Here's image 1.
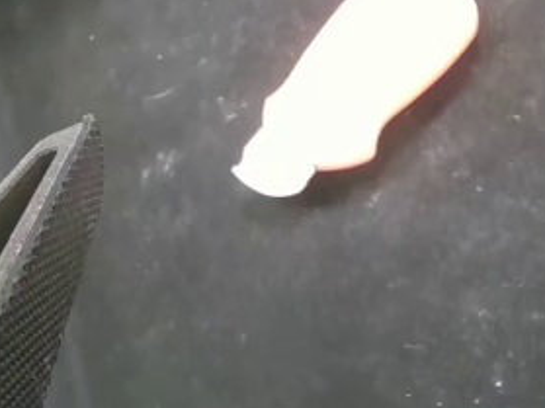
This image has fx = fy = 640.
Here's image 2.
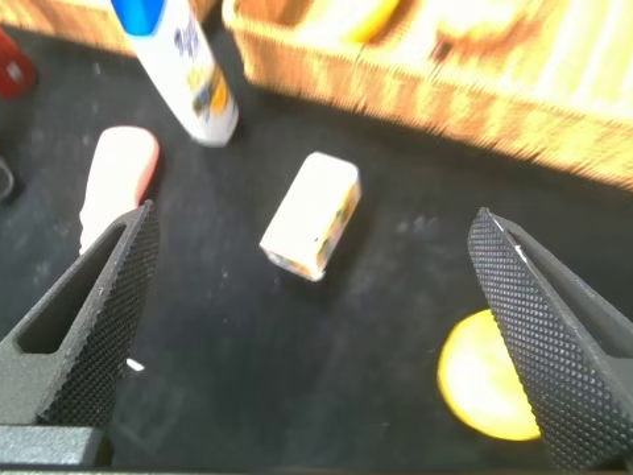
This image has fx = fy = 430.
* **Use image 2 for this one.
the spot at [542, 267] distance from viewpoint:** 4.0 in
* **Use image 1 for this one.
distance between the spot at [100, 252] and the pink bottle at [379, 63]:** 5.9 in
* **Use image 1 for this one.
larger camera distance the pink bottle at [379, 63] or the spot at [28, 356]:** the pink bottle at [379, 63]
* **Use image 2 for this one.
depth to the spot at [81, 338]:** 3.0 in
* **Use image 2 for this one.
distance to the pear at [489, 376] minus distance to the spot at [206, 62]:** -3.0 in
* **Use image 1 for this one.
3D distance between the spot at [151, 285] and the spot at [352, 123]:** 4.3 in
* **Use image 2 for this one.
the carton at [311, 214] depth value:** 11.8 in
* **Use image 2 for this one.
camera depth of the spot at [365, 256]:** 12.8 in
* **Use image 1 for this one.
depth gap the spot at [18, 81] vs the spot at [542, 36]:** 4.6 in
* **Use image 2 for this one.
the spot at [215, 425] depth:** 11.6 in
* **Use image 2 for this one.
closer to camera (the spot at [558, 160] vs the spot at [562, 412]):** the spot at [562, 412]
